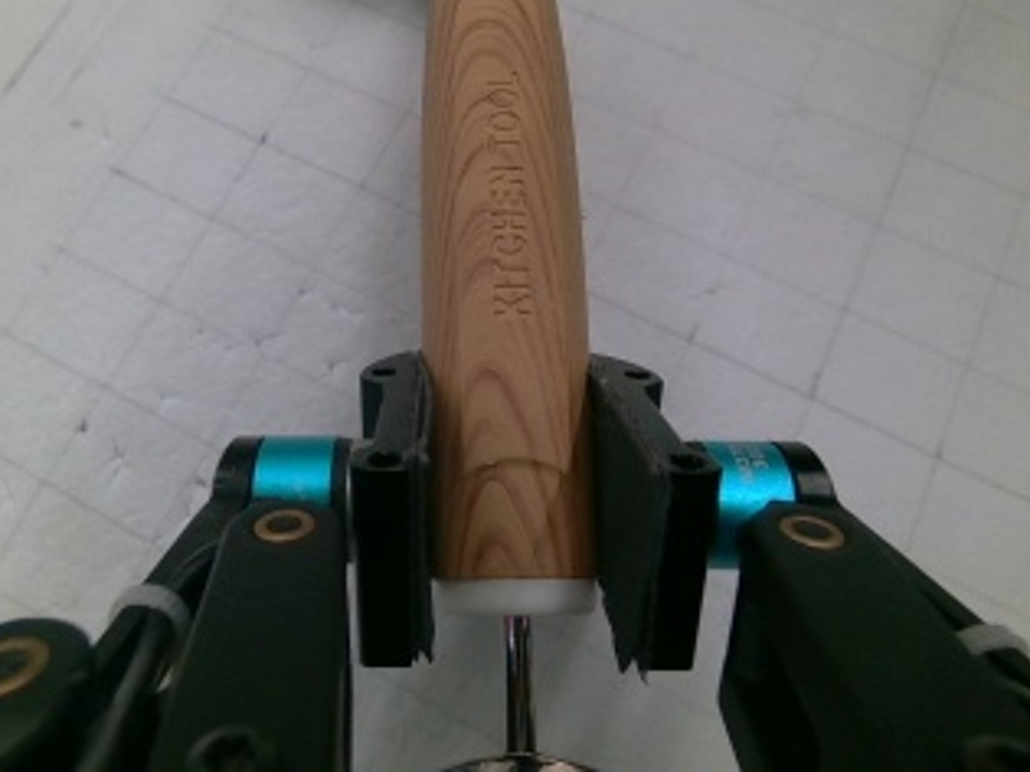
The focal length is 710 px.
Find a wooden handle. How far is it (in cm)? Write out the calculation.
Pixel: (505, 338)
Endpoints: (424, 285), (585, 280)
Span in pixels = √((585 − 424)² + (285 − 280)²) = 161 px
True span ≈ 2.0 cm
Depth = focal length × true span ÷ span in pixels = 710 × 2.0 ÷ 161 = 8.8 cm
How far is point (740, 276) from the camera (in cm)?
13.8
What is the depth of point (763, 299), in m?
0.137
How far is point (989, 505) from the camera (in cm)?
12.7
